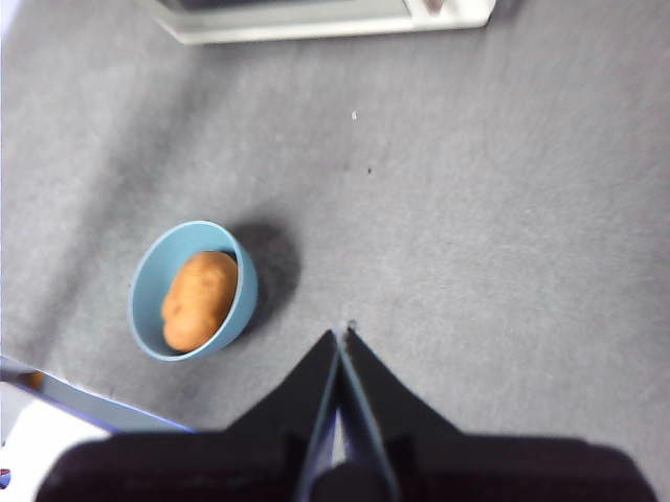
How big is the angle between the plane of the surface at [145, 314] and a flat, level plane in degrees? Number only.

74

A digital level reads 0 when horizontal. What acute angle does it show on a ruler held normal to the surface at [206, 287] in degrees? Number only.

57

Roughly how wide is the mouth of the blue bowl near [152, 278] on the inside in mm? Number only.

114

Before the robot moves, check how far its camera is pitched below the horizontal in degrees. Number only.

58

